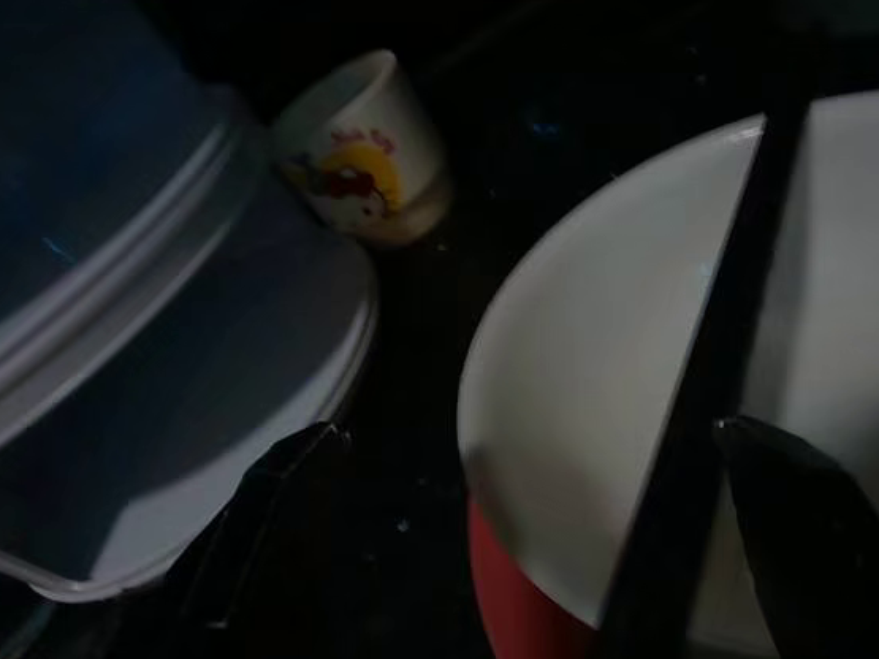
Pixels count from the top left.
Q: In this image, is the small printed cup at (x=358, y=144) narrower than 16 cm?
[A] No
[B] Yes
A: [B] Yes
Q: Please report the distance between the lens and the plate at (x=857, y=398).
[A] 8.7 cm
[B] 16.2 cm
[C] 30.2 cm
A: [B] 16.2 cm
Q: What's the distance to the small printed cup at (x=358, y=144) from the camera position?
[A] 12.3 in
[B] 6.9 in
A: [A] 12.3 in
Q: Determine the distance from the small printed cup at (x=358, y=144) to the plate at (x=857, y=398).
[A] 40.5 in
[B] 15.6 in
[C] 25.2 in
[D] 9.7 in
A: [D] 9.7 in
